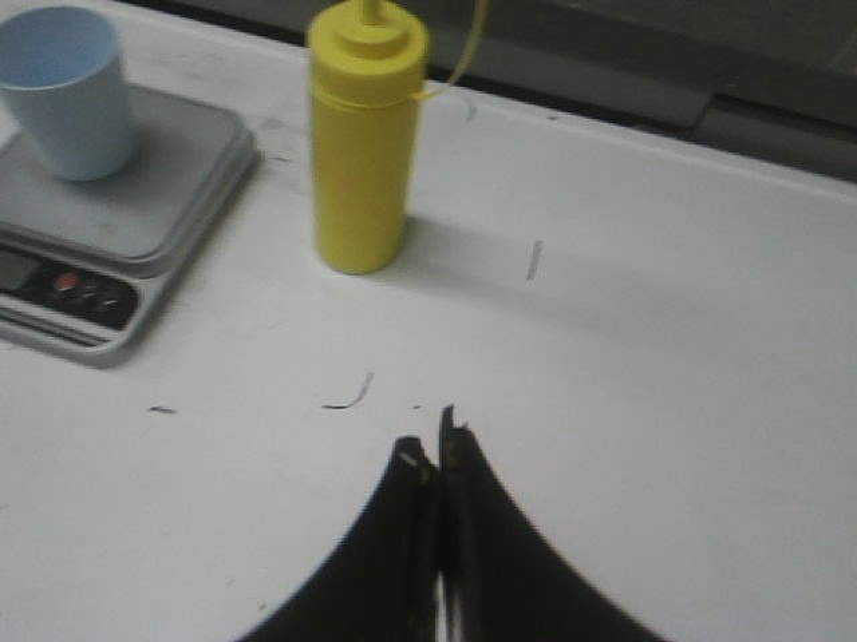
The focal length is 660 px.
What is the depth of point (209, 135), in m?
0.460
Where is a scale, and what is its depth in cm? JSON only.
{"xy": [97, 253], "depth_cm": 40.0}
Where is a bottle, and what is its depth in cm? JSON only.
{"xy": [367, 43], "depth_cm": 31.7}
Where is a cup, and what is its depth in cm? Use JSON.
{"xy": [63, 90], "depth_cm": 35.8}
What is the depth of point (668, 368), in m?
0.436
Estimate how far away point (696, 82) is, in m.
0.517
